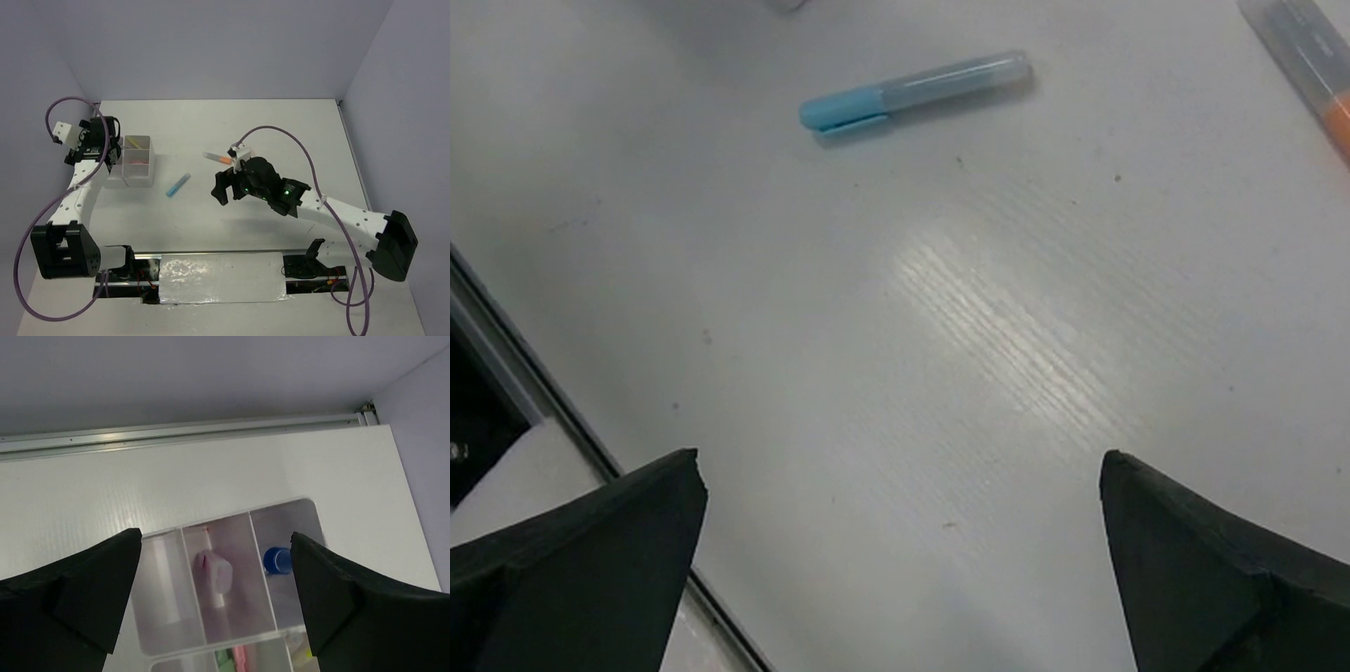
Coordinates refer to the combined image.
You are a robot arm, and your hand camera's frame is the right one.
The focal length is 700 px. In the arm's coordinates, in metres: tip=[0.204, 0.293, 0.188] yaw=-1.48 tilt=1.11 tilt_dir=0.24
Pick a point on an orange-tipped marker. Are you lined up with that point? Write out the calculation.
Orange-tipped marker: at (1335, 77)
Where the gripper would land if lowered straight down: (1028, 503)
Offset right in the picture ≈ 0.137 m
Offset up in the picture ≈ 0.175 m
Picture right, in the arm's axes = (cos(yaw), sin(yaw)) = (cos(-1.48), sin(-1.48)) = (0.091, -0.996)
Picture up, in the arm's axes = (-sin(yaw), cos(yaw)) = (0.996, 0.091)
Move = offset right × picture right + offset up × picture up = 0.137 × (0.091, -0.996) + 0.175 × (0.996, 0.091) = (0.187, -0.121) m
New position = tip + move = (0.204, 0.293) + (0.187, -0.121) = (0.391, 0.172) m
Length of the move = √(0.187² + (-0.121)²) = 0.223 m
Lined up (within 0.02 m)? 0.223 ≥ 0.02, so no
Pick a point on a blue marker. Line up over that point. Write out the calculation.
Blue marker: at (912, 92)
Where the gripper would land if lowered straight down: (1028, 503)
Offset right in the picture ≈ -0.048 m
Offset up in the picture ≈ 0.201 m
Picture right, in the arm's axes = (cos(yaw), sin(yaw)) = (cos(-1.48), sin(-1.48)) = (0.091, -0.996)
Picture up, in the arm's axes = (-sin(yaw), cos(yaw)) = (0.996, 0.091)
Move = offset right × picture right + offset up × picture up = -0.048 × (0.091, -0.996) + 0.201 × (0.996, 0.091) = (0.196, 0.066) m
New position = tip + move = (0.204, 0.293) + (0.196, 0.066) = (0.400, 0.359) m
Length of the move = √(0.196² + 0.066²) = 0.207 m
Lined up already (within 0.02 m)? 0.207 ≥ 0.02, so no
